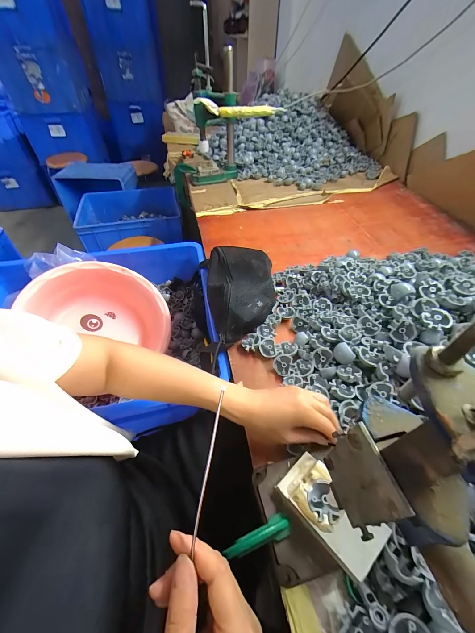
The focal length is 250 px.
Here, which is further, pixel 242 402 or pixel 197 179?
pixel 197 179

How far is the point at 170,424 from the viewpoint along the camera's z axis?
504mm

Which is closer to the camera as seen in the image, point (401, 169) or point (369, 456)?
point (369, 456)

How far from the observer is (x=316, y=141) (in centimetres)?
126.7

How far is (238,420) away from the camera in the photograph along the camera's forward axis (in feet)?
1.068

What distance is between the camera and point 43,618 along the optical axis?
0.160m

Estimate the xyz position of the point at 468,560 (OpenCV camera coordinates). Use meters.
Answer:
(0.136, 0.144, 0.150)

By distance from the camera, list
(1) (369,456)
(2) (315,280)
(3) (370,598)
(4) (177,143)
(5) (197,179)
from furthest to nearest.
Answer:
1. (4) (177,143)
2. (5) (197,179)
3. (2) (315,280)
4. (3) (370,598)
5. (1) (369,456)

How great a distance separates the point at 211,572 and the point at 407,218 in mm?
1062

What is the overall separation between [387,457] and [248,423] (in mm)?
192

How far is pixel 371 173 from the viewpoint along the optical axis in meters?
1.189

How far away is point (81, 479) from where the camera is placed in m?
0.215

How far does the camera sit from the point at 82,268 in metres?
0.663

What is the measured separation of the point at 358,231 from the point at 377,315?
474mm

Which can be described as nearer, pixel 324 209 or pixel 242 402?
pixel 242 402

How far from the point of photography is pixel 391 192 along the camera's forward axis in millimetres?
1063

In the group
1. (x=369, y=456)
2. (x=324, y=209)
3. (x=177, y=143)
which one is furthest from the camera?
(x=177, y=143)

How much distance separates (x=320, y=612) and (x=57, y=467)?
307mm

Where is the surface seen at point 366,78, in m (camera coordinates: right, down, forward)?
(0.628, -1.157, 1.236)

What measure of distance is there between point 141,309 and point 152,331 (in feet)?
0.232

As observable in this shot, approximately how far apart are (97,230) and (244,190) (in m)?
0.929

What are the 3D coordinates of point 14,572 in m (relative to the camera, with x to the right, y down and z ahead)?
(-0.139, 0.159, 0.158)

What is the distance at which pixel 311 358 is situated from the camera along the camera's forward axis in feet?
1.472
